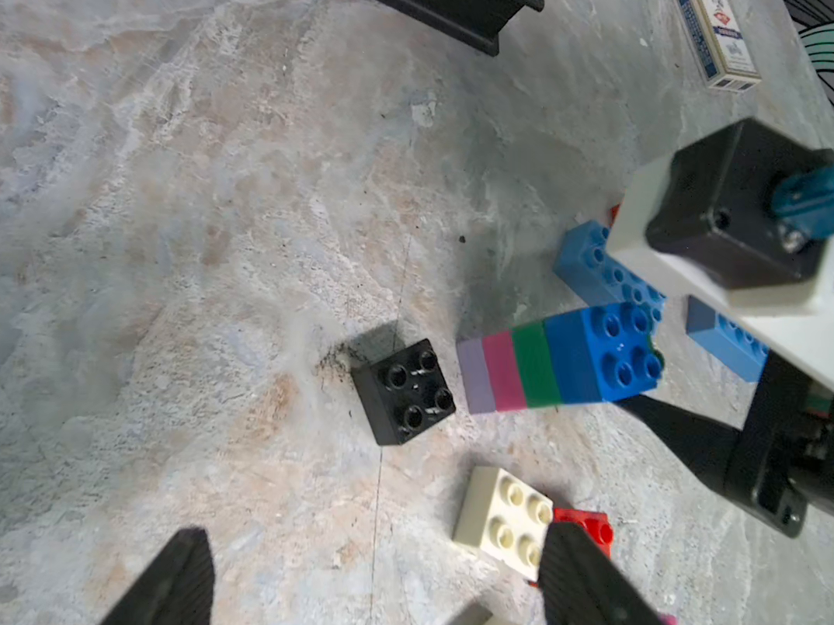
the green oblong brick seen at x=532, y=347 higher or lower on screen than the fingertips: Higher.
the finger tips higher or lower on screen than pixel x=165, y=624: Higher.
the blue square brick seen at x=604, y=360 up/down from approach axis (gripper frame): Down by 1.4 in.
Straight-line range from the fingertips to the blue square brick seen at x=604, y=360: 5.2 in.
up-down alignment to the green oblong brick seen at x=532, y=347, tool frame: Down by 1.7 in.
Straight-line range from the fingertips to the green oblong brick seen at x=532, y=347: 5.4 in.
